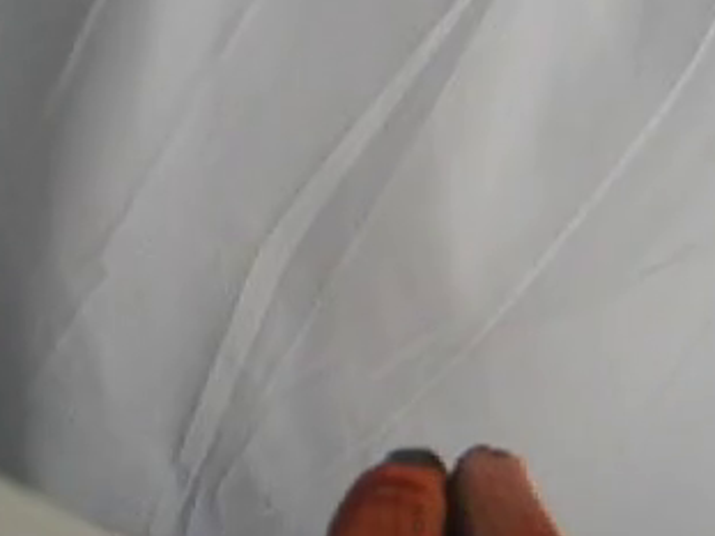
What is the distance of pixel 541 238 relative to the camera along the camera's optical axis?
2.578 ft

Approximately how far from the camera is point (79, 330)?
0.777 meters

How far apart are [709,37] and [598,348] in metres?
0.234

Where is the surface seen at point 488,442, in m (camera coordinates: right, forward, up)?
(0.096, 0.830, -0.128)

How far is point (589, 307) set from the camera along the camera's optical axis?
806 mm

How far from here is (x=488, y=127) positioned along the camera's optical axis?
0.759m

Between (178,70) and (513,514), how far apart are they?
636 millimetres

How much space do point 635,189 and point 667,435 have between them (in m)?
0.189

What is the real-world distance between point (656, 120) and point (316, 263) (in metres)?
0.258

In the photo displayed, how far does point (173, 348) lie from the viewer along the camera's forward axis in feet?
2.598

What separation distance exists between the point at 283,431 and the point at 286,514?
0.206 feet

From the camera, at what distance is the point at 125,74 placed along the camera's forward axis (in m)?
0.697

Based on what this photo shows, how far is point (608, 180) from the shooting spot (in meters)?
0.782

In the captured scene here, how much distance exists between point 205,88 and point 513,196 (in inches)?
8.66

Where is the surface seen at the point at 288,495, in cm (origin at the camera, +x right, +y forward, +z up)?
(-4.9, 83.0, -16.4)

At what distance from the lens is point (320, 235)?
0.779 m

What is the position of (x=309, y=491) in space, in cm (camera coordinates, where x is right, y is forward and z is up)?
(-3.4, 83.1, -16.1)

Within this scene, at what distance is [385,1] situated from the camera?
29.29 inches
